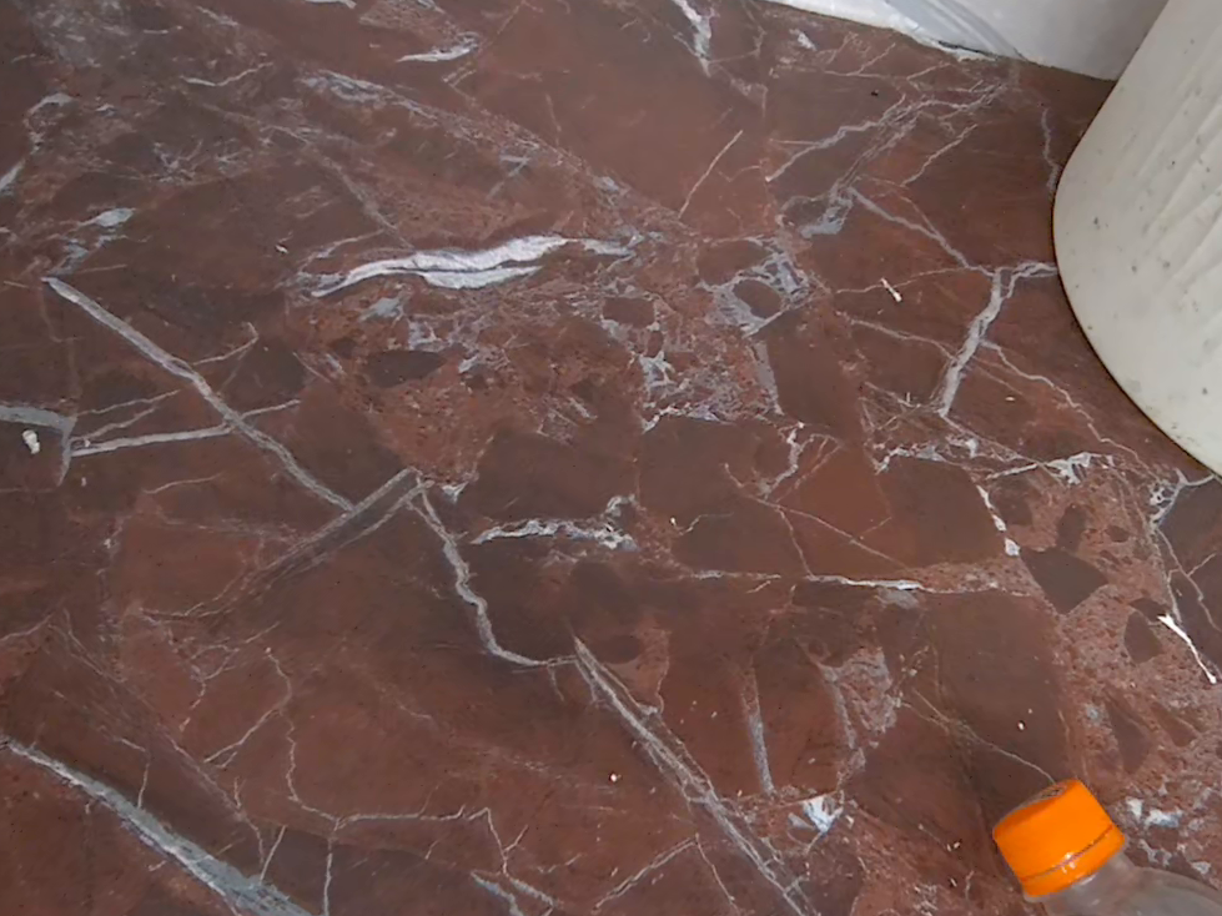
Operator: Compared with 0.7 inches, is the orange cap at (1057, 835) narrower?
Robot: no
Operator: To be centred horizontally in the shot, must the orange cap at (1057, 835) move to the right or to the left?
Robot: left
